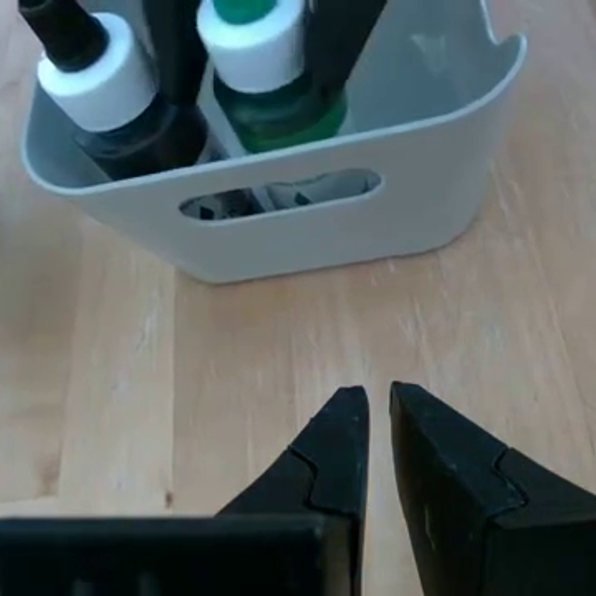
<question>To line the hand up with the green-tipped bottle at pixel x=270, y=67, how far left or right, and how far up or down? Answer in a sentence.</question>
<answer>Translate 22 mm left and 64 mm up.</answer>
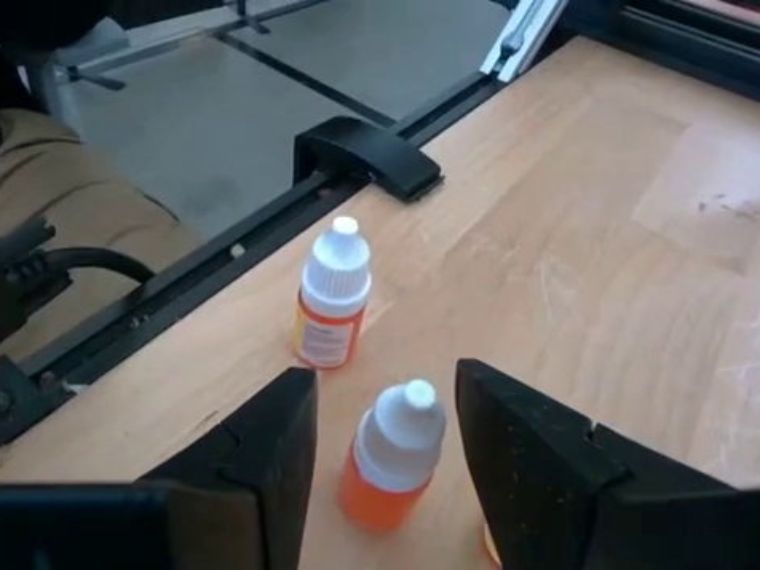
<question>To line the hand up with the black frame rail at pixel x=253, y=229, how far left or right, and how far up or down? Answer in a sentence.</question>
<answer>Translate 42 mm left and 10 mm up.</answer>
